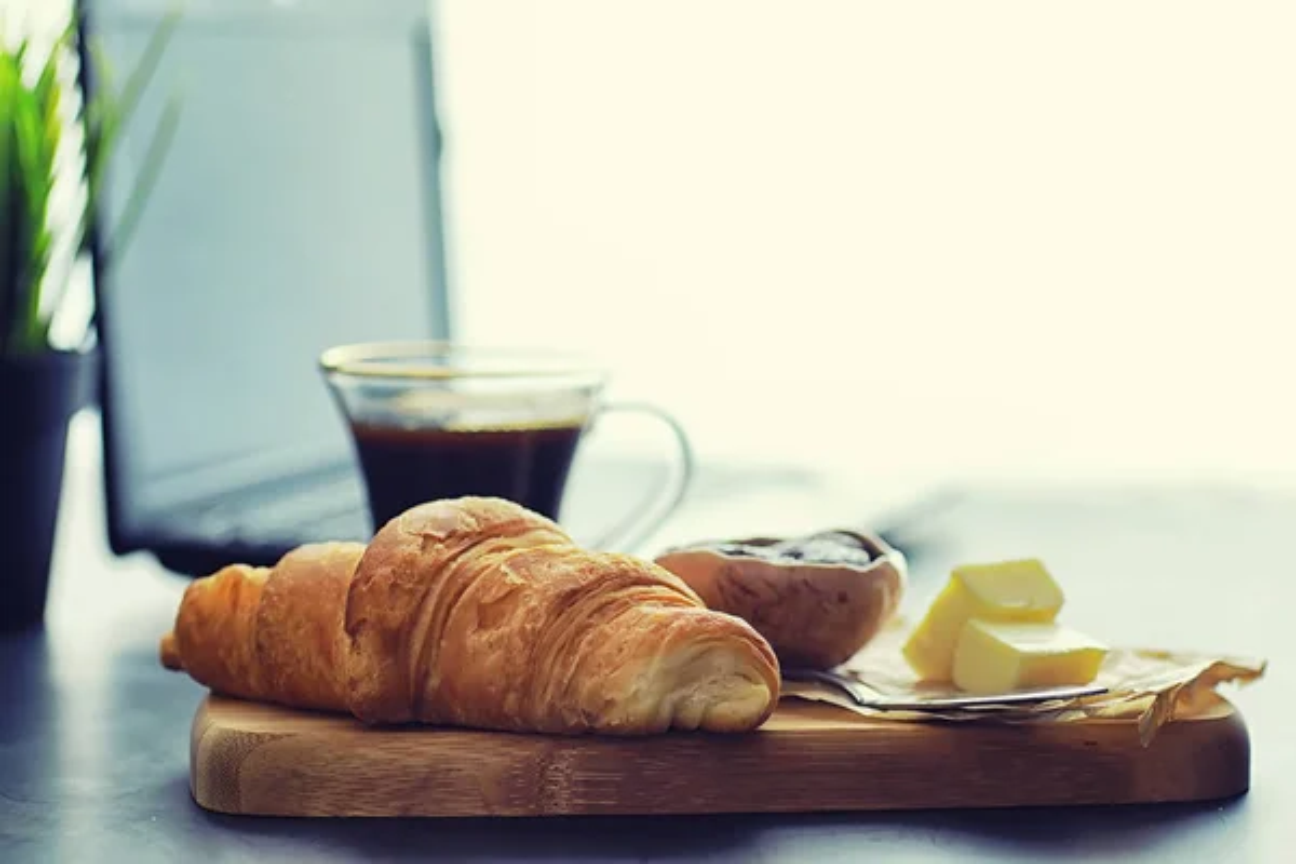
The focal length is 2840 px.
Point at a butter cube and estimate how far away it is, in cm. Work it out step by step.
Position in the image: (983, 603)
Edges: (906, 653), (1046, 571)
Size in pixels = √((1046 − 906)² + (653 − 571)²) = 162 px
Actual size ≈ 4.3 cm
Distance = focal length × actual size / size in pixels = 2840 × 4.3 / 162 = 75.4 cm
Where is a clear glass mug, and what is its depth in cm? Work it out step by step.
Position in the image: (480, 428)
Edges: (333, 394), (692, 471)
Size in pixels = √((692 − 333)² + (471 − 394)²) = 367 px
Actual size ≈ 11.0 cm
Distance = focal length × actual size / size in pixels = 2840 × 11.0 / 367 = 85.1 cm
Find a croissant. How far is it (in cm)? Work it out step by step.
Position in the image: (476, 631)
Edges: (182, 610), (774, 657)
Size in pixels = √((774 − 182)² + (657 − 610)²) = 594 px
Actual size ≈ 14.7 cm
Distance = focal length × actual size / size in pixels = 2840 × 14.7 / 594 = 70.3 cm
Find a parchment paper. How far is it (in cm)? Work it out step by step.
Position in the image: (1119, 675)
Edges: (783, 687), (1262, 675)
Size in pixels = √((1262 − 783)² + (687 − 675)²) = 479 px
Actual size ≈ 12.5 cm
Distance = focal length × actual size / size in pixels = 2840 × 12.5 / 479 = 74.1 cm
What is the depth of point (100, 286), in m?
0.98
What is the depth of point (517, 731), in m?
0.70
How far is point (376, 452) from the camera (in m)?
0.85
